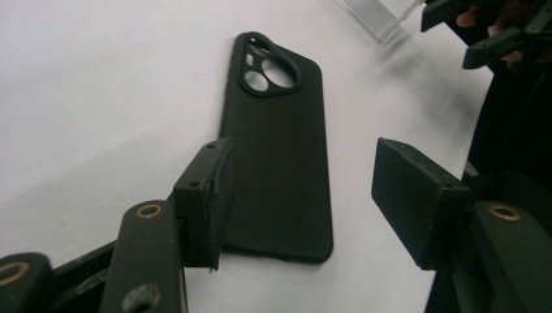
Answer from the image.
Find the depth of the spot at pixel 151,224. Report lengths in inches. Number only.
2.6

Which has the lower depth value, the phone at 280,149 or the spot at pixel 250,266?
spot at pixel 250,266

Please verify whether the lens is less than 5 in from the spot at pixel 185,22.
No.

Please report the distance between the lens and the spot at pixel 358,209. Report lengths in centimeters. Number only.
20.4

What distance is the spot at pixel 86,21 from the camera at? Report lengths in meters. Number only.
0.170

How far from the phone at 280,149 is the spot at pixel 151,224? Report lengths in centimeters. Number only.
12.2

